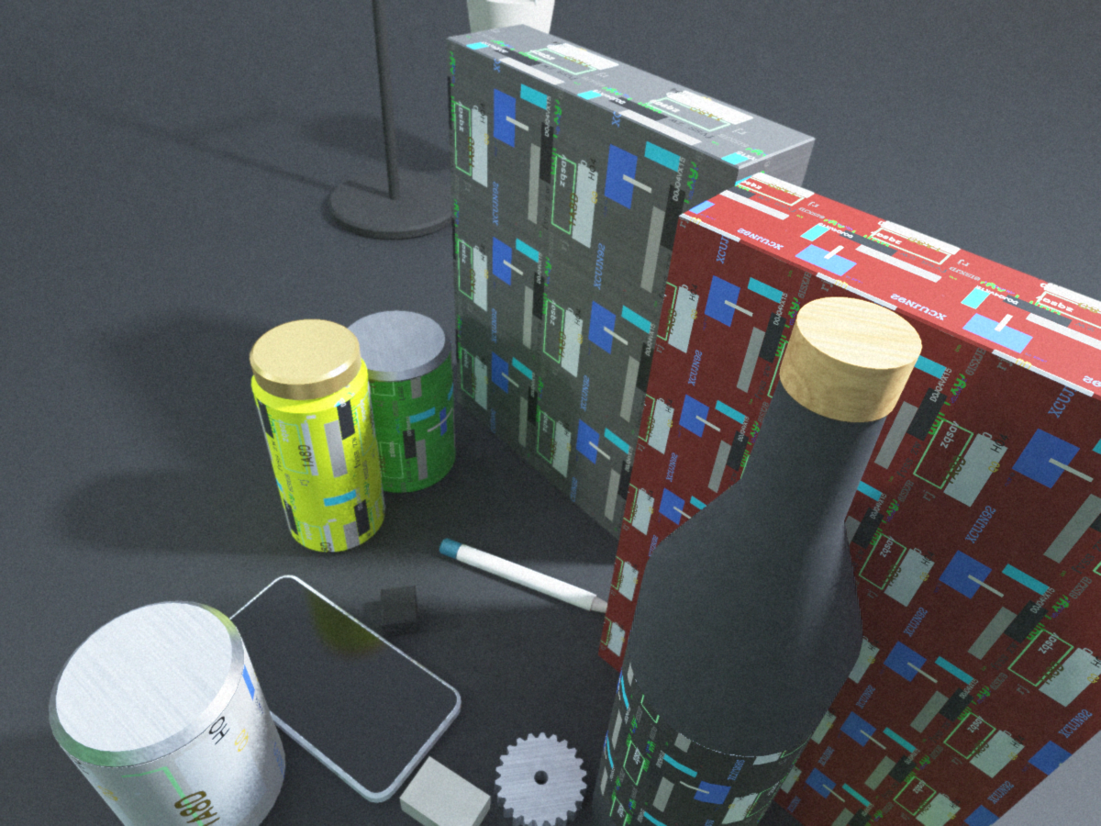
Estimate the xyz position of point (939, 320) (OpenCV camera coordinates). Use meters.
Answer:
(0.114, -0.027, 0.222)

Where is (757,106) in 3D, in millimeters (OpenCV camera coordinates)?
(319, -473, 1171)

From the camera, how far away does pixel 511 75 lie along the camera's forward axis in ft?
1.329

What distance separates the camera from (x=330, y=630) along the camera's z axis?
44.6 centimetres

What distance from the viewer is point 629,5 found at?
1578mm

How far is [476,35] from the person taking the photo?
43.9 centimetres

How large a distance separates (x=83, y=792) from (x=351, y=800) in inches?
5.25

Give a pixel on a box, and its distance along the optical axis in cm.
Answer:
(577, 239), 42.0 cm

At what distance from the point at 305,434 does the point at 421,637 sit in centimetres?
14.0

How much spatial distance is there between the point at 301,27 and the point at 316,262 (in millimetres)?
807

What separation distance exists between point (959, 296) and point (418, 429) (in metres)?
0.343

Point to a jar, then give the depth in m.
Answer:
(319, 432), 0.423 m

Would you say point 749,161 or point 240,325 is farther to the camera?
point 240,325

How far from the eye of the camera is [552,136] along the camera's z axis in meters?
0.400

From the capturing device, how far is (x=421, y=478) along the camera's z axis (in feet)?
1.739

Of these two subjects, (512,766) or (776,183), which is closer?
(776,183)

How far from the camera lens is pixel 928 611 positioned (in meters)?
0.270

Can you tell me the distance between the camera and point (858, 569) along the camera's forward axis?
11.13 inches
